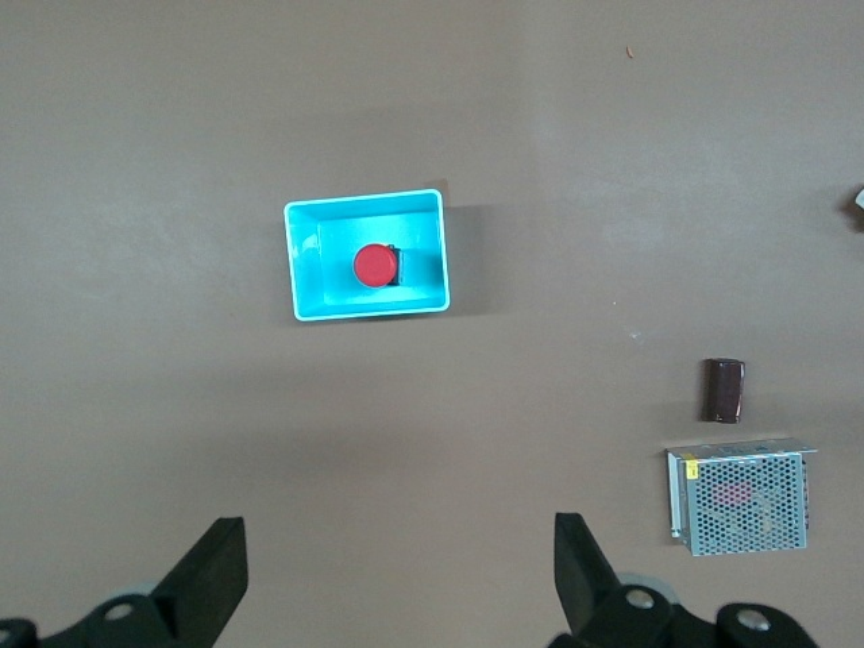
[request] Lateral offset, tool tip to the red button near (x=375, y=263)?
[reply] 4.4 centimeters left, approximately.
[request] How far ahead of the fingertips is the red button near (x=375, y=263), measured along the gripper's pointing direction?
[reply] Roughly 30.9 centimeters ahead of the tips.
